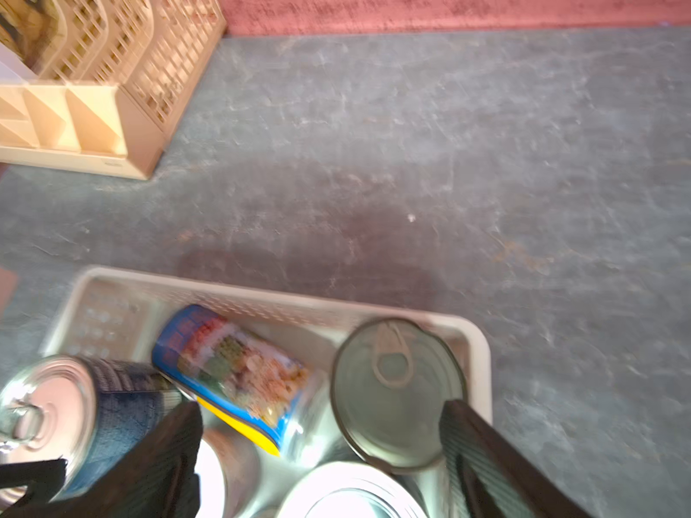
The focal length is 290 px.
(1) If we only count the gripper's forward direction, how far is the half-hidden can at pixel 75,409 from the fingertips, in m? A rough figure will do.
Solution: 0.06 m
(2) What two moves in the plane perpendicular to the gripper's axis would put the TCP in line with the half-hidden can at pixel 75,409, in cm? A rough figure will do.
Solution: 16 cm left, 8 cm down
